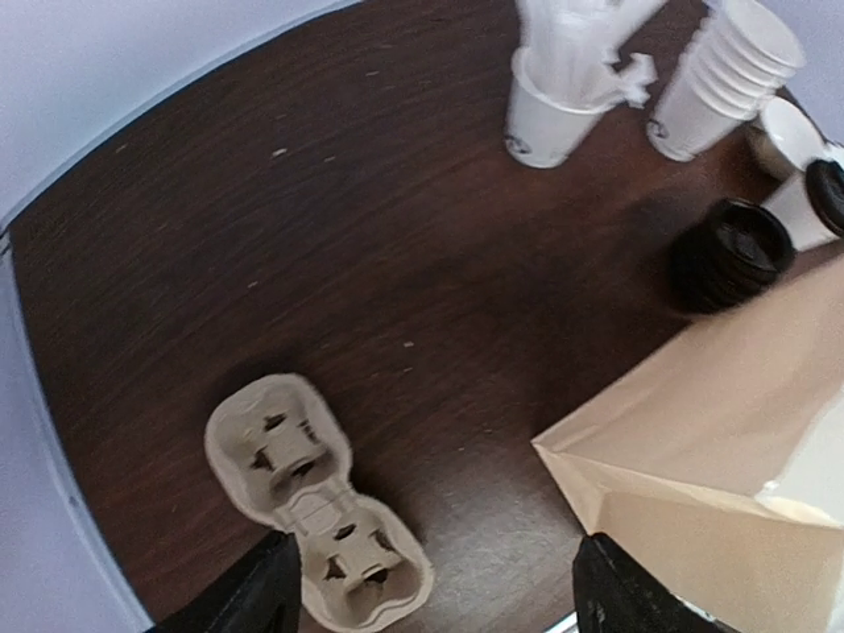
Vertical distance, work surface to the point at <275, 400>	2.9 centimeters
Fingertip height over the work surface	27.1 centimeters
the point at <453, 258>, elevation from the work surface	0.0 centimeters
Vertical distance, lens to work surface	37.2 centimeters
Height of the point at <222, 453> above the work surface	4.2 centimeters
